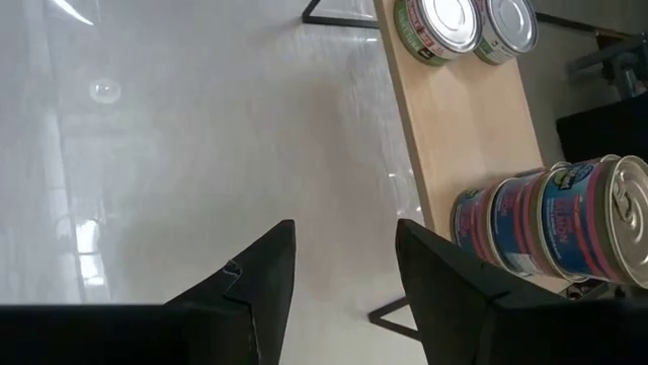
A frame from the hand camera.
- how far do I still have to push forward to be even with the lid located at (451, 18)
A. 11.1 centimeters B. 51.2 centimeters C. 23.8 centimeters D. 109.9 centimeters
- C. 23.8 centimeters
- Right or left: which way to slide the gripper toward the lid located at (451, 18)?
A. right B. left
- A. right
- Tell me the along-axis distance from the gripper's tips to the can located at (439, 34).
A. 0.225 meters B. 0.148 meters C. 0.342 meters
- A. 0.225 meters
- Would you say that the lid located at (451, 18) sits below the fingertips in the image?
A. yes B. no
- B. no
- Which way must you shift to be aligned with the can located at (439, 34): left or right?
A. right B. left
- A. right
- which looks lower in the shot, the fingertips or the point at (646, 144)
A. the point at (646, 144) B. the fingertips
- B. the fingertips
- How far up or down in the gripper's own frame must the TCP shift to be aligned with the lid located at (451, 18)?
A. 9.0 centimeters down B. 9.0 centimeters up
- B. 9.0 centimeters up
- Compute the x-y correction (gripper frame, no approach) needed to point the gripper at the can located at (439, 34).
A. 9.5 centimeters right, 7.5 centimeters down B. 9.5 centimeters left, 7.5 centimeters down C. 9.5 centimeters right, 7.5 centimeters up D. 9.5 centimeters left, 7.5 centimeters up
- C. 9.5 centimeters right, 7.5 centimeters up
